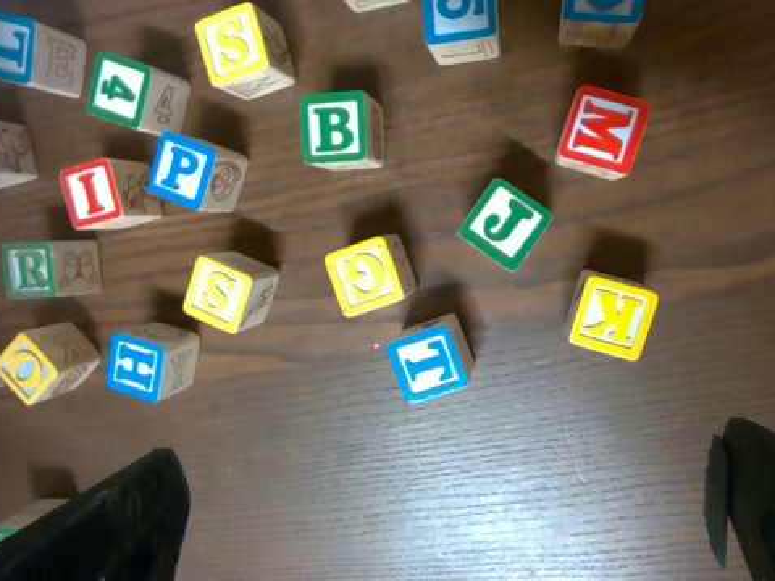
A curtain drawn sideways across the camera's view hides the wooden block located at <234, 283> sooner than the wooden cube located at <47, 362>. Was it drawn from the right or left? Return JSON. -> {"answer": "right"}
Would the wooden block located at <234, 283> get closer to the centre if the camera's view shifted left? Return JSON. -> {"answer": "yes"}
If the wooden cube located at <47, 362> slid straight away from the gripper, which way would it move across this image, right or left? Return JSON. -> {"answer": "left"}
